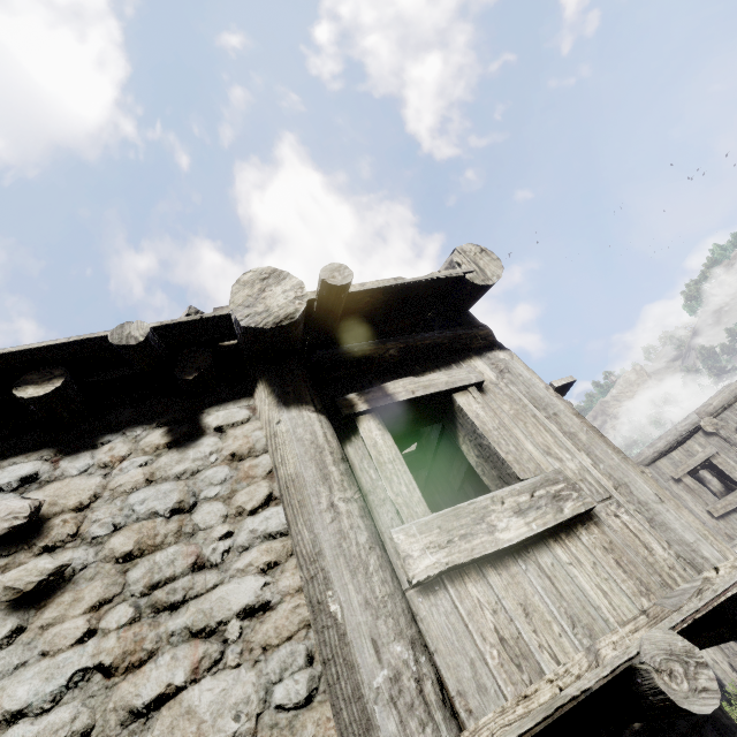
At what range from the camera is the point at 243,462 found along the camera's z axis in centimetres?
254

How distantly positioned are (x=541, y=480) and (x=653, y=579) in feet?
2.60

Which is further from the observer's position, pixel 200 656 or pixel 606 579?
pixel 606 579

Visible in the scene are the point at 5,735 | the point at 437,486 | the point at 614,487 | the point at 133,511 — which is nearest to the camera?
the point at 5,735

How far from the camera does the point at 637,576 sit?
2.24 metres

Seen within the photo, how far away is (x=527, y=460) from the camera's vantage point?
278 cm

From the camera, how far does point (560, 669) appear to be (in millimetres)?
1758

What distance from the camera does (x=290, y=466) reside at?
2.40 meters

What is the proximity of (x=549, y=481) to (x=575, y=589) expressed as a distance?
661mm

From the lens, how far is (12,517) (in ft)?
6.72

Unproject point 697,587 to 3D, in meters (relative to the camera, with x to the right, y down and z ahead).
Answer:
(1.84, 1.23, 2.07)

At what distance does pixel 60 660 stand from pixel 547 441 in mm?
3217

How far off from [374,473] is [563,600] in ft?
4.39

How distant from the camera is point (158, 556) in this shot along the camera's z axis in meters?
2.06

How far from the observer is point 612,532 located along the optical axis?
7.99ft

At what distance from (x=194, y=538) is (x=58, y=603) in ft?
2.14

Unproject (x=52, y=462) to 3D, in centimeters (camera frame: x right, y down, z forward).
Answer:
(-212, 63, 248)

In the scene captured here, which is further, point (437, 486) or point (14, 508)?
point (437, 486)

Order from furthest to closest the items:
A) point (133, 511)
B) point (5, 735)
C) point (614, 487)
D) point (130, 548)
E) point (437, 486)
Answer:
point (437, 486) → point (614, 487) → point (133, 511) → point (130, 548) → point (5, 735)

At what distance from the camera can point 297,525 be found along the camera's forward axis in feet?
7.02

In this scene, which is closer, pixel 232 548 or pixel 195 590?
pixel 195 590

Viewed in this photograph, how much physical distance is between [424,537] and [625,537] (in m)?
1.36

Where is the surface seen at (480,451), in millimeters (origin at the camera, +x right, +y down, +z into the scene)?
(928, 690, 3045)
